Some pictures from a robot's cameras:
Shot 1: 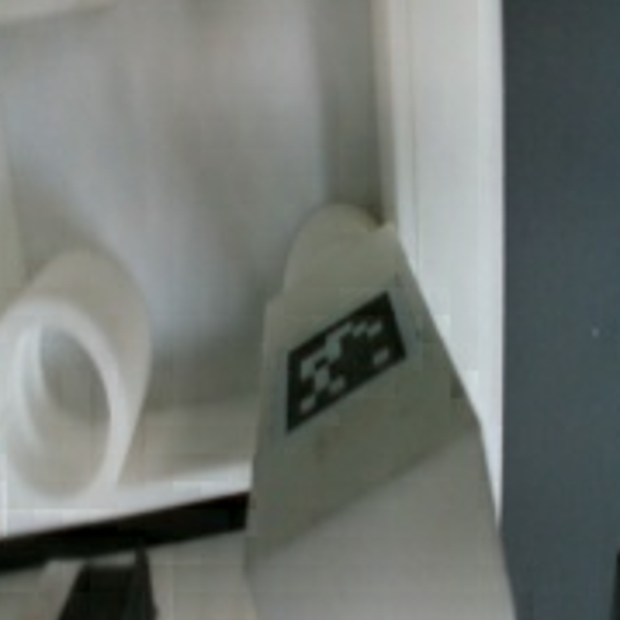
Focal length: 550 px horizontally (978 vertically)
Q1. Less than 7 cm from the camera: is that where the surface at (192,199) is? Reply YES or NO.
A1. NO

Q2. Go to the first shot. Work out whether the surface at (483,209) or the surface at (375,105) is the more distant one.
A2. surface at (375,105)

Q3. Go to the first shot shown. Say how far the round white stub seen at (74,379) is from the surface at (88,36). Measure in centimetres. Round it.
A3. 5

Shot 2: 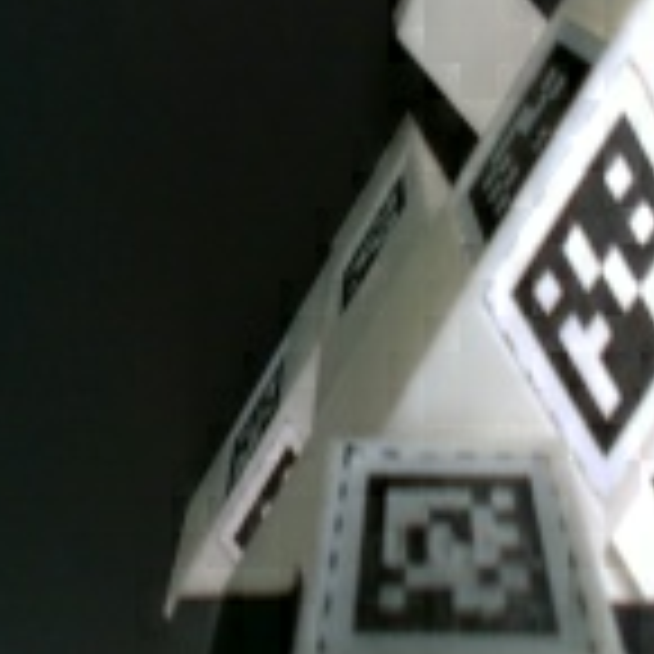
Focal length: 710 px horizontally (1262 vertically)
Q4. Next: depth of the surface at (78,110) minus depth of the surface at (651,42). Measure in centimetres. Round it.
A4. 10

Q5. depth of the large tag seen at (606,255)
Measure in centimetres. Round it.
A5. 10

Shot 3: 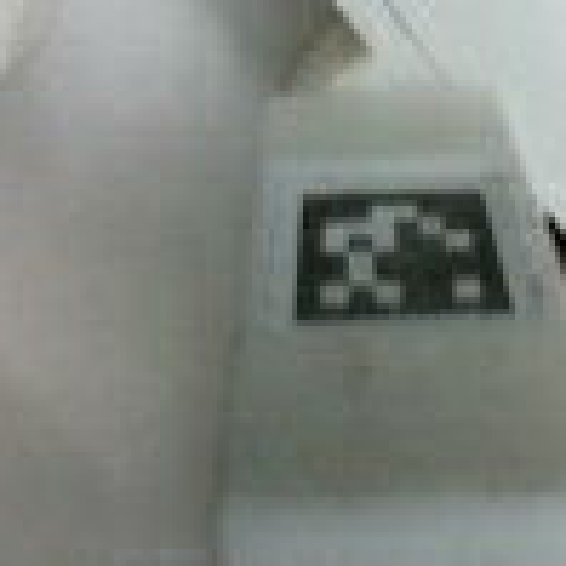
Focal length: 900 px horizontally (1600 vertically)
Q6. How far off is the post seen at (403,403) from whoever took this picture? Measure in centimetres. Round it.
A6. 7

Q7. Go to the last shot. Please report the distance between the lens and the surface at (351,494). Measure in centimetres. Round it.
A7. 7

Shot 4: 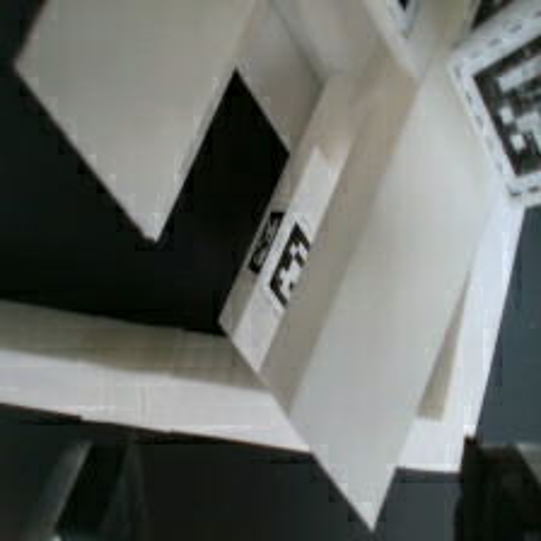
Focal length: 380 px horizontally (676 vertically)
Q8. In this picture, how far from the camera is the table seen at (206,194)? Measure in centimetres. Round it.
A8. 21

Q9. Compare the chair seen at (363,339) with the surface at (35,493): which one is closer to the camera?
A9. chair seen at (363,339)

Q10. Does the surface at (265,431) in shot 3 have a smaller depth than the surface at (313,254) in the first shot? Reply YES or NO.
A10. YES

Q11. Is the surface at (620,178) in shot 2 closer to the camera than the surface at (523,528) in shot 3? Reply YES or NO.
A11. NO

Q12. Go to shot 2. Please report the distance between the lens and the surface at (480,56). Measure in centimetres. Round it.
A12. 16

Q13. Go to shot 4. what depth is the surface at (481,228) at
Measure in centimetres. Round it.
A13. 11

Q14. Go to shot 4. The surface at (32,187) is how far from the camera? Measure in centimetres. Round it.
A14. 22

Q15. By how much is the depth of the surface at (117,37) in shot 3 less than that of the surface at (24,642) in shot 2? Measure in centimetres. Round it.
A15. 8

